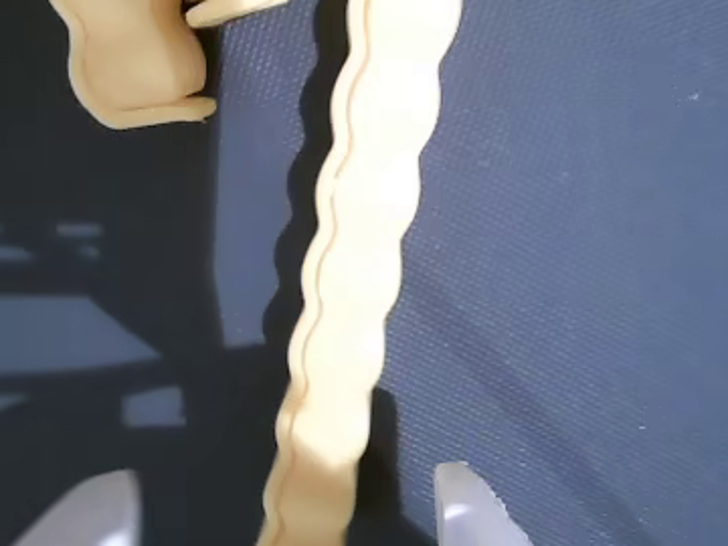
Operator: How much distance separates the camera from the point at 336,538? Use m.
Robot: about 0.114 m
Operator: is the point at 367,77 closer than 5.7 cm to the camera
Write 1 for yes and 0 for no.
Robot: 0
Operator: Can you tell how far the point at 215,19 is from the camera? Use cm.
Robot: about 9.7 cm
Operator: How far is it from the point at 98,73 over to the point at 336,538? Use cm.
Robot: about 8.0 cm
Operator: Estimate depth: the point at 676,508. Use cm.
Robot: about 12.0 cm
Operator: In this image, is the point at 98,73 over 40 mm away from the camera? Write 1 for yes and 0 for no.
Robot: 1
